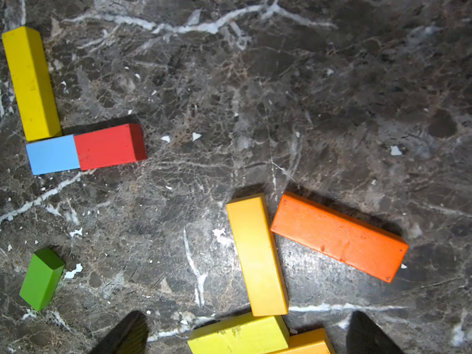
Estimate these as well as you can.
Question: Relative to the fingertips, is the orange block at (356, 243) or the green block at (46, 267) nearer? Reply in plain English.
Answer: Of the orange block at (356, 243) and the green block at (46, 267), the one closer to the gripper's fingertips is the orange block.

Question: Relative to the fingertips, is the short yellow block at (244, 336) or the short light blue block at (53, 156) nearer? Reply in plain English.
Answer: Of the short yellow block at (244, 336) and the short light blue block at (53, 156), the one closer to the gripper's fingertips is the short yellow block.

Question: Determine how far the end effector tips are from the long yellow block at (26, 61). Reply in plain English.
Answer: From the fingertips, the distance to the long yellow block at (26, 61) comes to 0.269 m.

